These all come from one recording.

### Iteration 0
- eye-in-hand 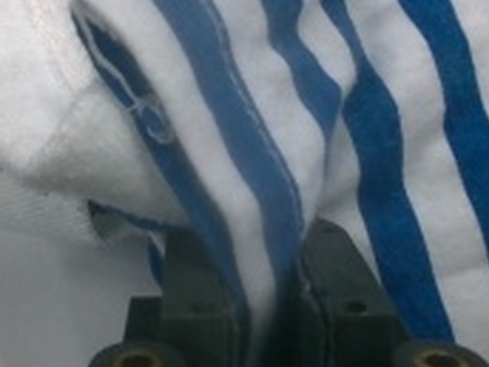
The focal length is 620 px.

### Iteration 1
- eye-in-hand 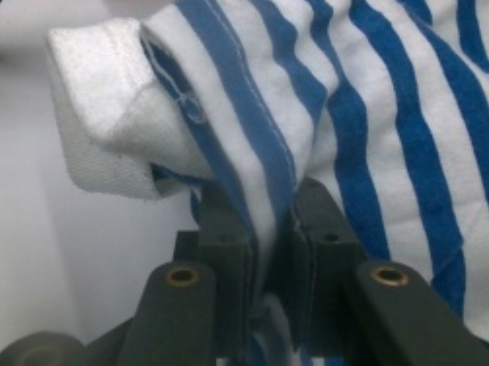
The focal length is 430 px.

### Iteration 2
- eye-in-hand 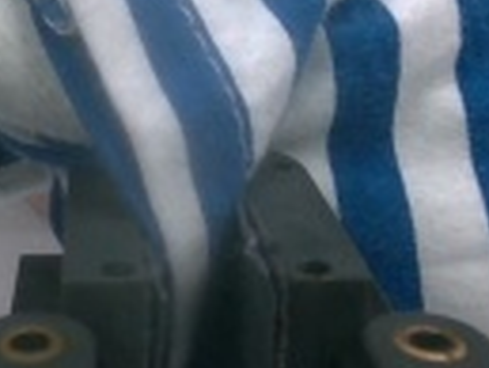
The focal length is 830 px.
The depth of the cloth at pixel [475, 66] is 11.9 centimetres.
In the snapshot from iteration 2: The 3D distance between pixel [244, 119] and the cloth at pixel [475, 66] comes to 4.1 centimetres.
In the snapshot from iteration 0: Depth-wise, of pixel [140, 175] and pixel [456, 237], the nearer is pixel [140, 175].
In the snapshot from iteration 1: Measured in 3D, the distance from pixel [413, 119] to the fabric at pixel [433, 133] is 0.6 centimetres.
